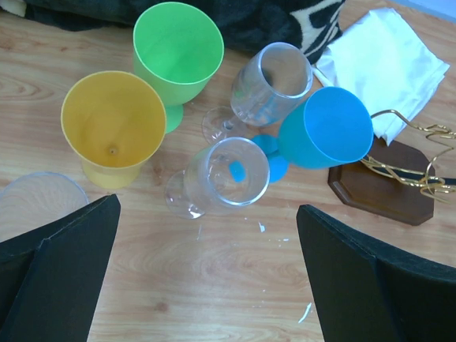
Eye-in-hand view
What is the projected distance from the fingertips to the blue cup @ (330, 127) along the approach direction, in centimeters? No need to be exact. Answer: approximately 19 cm
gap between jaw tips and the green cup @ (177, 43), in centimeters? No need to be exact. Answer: approximately 24 cm
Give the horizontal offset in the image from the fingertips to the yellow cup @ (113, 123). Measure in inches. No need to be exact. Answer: 4 in left
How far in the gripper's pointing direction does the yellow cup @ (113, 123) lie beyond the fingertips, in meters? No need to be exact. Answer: approximately 0.16 m
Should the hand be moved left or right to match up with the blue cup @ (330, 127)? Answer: right
